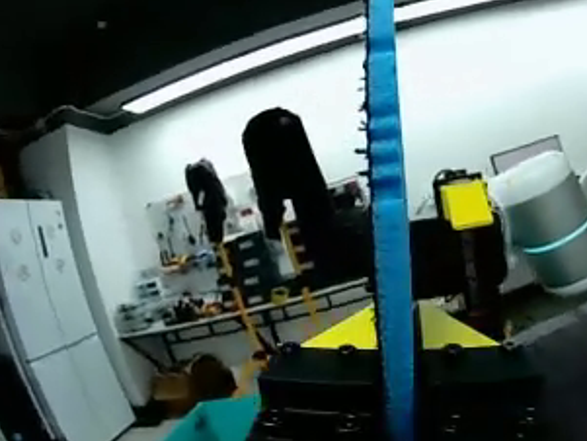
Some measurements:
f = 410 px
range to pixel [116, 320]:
3.23 meters
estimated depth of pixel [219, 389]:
3.36 meters
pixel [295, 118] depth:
2.32 meters
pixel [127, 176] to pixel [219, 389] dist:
2.08 meters
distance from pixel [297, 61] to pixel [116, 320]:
2.70 meters
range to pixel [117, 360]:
3.14 meters
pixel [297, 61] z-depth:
3.34 meters
